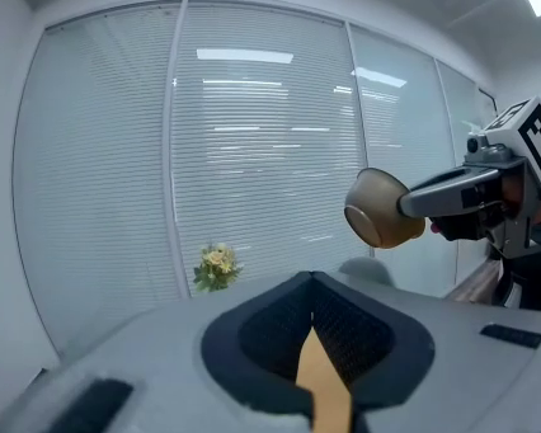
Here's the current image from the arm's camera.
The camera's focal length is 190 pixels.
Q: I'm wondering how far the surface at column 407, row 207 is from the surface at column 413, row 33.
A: 2058mm
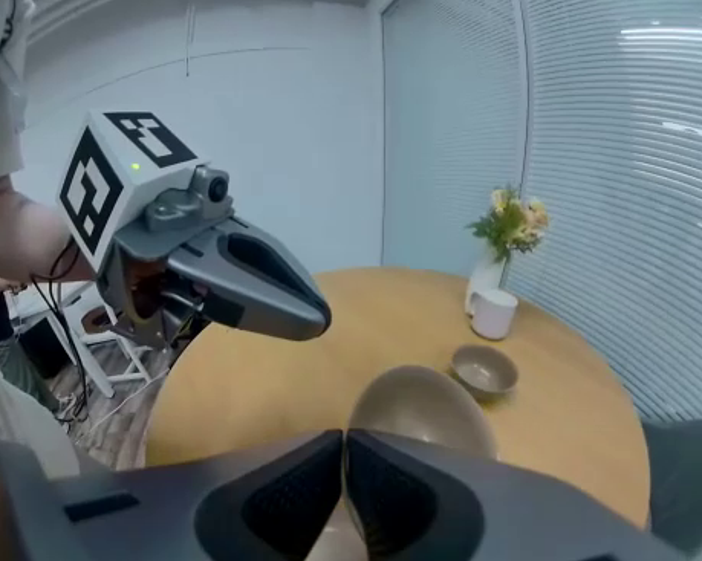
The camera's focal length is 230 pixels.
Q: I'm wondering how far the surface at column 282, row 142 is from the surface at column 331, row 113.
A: 395mm
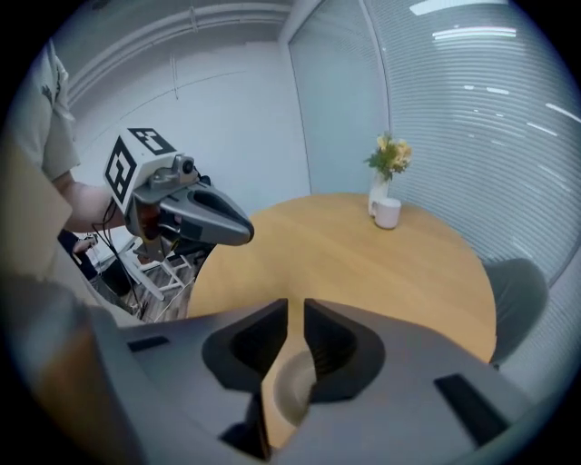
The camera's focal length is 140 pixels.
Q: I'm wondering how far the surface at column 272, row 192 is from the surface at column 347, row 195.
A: 1196mm
